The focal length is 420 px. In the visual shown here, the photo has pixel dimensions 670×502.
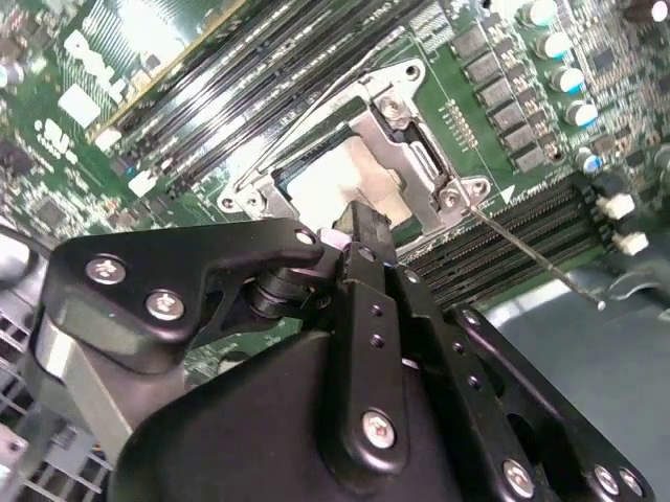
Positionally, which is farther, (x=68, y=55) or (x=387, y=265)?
(x=68, y=55)

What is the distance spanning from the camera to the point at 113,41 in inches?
6.07

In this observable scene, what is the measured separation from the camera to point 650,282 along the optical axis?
0.555 feet

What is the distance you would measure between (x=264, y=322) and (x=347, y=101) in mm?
96

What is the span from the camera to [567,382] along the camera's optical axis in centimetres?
16.3

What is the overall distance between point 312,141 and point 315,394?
0.119m

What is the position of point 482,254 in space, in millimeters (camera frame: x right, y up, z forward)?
(69, -3, 192)

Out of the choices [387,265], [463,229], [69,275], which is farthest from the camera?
[463,229]

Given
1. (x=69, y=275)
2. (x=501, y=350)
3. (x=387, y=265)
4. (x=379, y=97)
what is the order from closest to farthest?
(x=69, y=275) → (x=501, y=350) → (x=387, y=265) → (x=379, y=97)

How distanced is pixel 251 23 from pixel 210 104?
34mm

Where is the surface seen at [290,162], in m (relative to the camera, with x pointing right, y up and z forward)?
(-0.018, 0.036, 0.173)

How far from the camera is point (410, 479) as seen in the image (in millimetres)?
66

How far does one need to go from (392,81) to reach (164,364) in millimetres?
130

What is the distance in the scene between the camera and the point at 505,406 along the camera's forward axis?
0.102 m

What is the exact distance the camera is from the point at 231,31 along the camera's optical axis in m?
0.149

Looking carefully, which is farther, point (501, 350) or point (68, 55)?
point (68, 55)

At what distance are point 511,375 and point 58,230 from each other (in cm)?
20.7

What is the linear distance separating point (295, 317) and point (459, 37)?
0.369 ft

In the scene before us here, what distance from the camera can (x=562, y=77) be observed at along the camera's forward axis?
0.146 m

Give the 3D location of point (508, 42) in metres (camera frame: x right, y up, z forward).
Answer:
(0.063, 0.074, 0.148)

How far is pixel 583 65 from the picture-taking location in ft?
0.496

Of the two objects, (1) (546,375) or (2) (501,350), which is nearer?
(2) (501,350)

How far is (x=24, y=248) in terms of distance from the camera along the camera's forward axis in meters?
0.221
